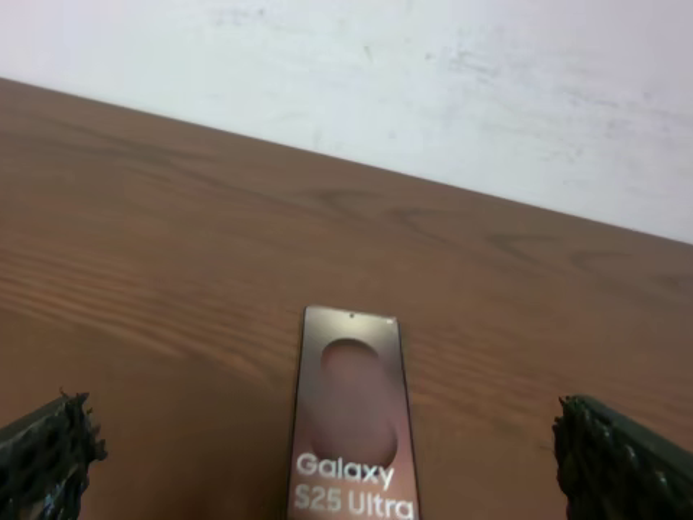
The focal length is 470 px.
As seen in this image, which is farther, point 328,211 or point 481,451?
point 328,211

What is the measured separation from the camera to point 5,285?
32.1 centimetres

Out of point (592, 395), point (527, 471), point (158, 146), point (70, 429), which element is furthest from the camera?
point (158, 146)

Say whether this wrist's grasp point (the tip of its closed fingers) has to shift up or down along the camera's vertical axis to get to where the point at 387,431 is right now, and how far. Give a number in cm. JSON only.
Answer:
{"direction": "down", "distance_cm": 7.3}

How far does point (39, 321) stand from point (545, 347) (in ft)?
1.289

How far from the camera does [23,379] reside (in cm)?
27.1

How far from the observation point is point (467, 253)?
0.492m

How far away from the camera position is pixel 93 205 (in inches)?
16.24

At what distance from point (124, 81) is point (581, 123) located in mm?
542

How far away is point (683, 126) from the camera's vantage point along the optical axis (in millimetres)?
545

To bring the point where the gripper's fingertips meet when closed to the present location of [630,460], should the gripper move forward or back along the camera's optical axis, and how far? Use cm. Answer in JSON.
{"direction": "back", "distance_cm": 2.2}

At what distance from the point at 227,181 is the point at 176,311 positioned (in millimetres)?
196

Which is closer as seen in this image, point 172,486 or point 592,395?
point 172,486

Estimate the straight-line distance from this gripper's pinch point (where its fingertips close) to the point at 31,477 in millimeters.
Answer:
51

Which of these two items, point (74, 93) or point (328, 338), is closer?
point (328, 338)

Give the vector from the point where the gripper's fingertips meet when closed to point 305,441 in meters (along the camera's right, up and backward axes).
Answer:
(-0.017, -0.074, -0.183)

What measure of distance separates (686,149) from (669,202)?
2.70 inches

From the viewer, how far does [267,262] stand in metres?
0.409

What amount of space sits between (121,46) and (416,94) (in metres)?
0.350

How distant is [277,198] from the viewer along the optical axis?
491mm

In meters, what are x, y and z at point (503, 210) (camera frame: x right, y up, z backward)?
(0.189, 0.061, -0.586)

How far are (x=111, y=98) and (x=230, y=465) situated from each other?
0.499 m

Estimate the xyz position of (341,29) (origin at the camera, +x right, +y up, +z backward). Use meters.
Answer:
(-0.006, 0.250, -0.509)

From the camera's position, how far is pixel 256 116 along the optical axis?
57.0 cm

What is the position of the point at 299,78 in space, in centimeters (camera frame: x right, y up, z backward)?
(-5.5, 21.0, -54.1)

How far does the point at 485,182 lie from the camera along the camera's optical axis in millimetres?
600

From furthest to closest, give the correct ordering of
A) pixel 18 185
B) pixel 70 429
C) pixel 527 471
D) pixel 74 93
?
pixel 74 93 > pixel 18 185 > pixel 527 471 > pixel 70 429
